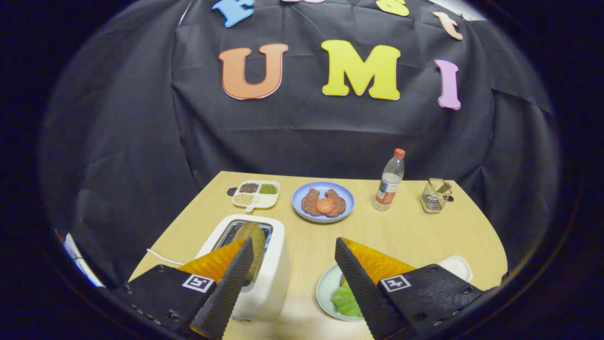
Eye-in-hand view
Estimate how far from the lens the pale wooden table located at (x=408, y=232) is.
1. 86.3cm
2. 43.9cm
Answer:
2.
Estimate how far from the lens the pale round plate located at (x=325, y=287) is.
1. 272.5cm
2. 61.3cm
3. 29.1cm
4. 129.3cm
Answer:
3.
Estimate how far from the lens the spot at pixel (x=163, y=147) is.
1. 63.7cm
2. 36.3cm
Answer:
1.
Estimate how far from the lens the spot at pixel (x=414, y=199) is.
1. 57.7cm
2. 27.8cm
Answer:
1.
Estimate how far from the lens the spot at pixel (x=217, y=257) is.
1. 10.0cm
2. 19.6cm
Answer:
1.
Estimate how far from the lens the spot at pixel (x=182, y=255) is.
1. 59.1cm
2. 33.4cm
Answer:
2.
